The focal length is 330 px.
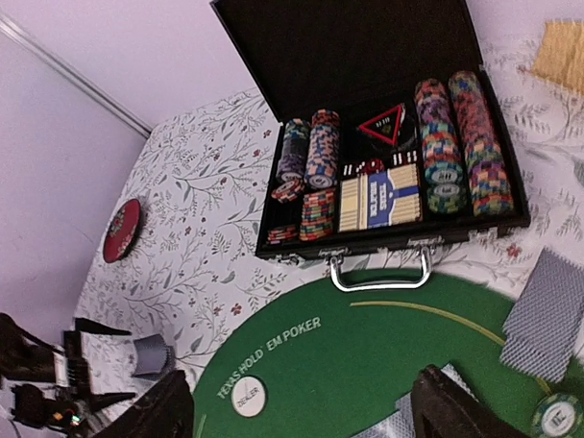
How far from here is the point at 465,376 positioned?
22.9 cm

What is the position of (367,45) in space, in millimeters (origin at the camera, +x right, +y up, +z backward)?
(91, 211, -353)

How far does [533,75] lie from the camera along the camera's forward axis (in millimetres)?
302

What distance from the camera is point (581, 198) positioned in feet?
0.74

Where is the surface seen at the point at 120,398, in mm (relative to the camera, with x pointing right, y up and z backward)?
(-245, -254, -374)

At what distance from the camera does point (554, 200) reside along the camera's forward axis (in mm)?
244

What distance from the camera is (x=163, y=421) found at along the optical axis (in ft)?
0.24

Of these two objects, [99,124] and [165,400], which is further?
[99,124]

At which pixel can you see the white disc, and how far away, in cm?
(249, 396), 33.1 cm

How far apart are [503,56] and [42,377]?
2.527 feet

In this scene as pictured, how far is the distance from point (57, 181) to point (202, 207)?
506 millimetres

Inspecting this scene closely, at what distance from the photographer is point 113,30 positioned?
54.6cm

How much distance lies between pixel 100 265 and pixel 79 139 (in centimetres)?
35.6

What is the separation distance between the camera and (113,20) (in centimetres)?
52.0

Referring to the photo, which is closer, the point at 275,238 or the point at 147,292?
the point at 275,238

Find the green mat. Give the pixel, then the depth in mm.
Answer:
[374,366], 278 mm

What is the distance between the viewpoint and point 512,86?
0.32m

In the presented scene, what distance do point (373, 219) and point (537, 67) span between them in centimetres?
27.0
